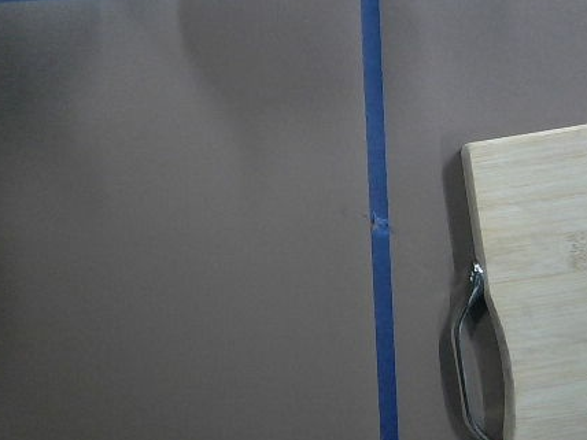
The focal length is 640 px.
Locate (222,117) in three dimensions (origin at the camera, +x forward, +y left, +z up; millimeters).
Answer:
(340, 37, 55)

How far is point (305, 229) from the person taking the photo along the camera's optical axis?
340 millimetres

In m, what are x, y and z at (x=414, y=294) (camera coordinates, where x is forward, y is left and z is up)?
(0.337, -0.065, -0.039)

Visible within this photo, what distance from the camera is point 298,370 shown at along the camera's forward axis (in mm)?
344

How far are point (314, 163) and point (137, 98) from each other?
0.10 meters

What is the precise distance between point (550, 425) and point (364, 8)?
0.24 metres

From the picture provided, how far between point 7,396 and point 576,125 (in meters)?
0.34

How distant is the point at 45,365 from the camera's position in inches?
13.81

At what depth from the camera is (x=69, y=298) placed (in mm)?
348

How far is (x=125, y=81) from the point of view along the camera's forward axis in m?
0.34

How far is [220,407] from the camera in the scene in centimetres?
34.7

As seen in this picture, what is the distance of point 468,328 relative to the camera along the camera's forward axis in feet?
1.10

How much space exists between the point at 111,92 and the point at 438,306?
207mm

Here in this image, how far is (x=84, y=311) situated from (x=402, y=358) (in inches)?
6.73

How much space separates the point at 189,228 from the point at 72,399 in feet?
0.36

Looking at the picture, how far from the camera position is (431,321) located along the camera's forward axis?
0.34m

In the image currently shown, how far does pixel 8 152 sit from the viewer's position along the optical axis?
34.7 centimetres

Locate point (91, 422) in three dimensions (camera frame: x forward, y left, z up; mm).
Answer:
(351, 107, -108)
